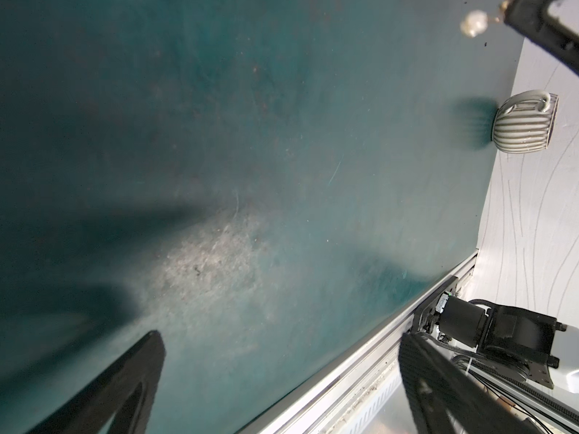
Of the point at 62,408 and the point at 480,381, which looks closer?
the point at 62,408

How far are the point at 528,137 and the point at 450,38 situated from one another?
302 mm

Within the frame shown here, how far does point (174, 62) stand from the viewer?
9.0cm

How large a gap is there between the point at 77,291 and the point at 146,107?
0.07 meters

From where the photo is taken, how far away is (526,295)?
0.60 m

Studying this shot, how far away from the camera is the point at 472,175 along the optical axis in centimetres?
44.2

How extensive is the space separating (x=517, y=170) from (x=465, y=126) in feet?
1.11

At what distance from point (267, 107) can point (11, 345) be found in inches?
5.07

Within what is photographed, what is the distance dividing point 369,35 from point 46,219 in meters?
0.20

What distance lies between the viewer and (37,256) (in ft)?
0.25

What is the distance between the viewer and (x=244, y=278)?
13.8cm

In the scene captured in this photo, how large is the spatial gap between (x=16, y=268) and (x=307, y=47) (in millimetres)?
149

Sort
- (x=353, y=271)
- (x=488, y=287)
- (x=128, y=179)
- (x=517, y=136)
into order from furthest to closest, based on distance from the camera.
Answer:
(x=488, y=287) > (x=517, y=136) > (x=353, y=271) > (x=128, y=179)

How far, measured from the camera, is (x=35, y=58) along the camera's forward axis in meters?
0.07

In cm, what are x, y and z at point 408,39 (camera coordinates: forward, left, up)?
(19.9, -9.7, 13.5)

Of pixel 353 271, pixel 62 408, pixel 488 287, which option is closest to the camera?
pixel 62 408

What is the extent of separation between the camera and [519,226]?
581 mm

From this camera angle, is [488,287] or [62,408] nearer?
[62,408]

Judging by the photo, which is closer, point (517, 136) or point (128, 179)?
point (128, 179)

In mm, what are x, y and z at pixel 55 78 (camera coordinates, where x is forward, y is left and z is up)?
(70, 70, 39)

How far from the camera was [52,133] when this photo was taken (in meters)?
0.07

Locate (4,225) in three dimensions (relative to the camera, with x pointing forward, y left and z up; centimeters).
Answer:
(7.0, 8.4, -0.2)

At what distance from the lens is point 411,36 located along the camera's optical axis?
20.1 centimetres
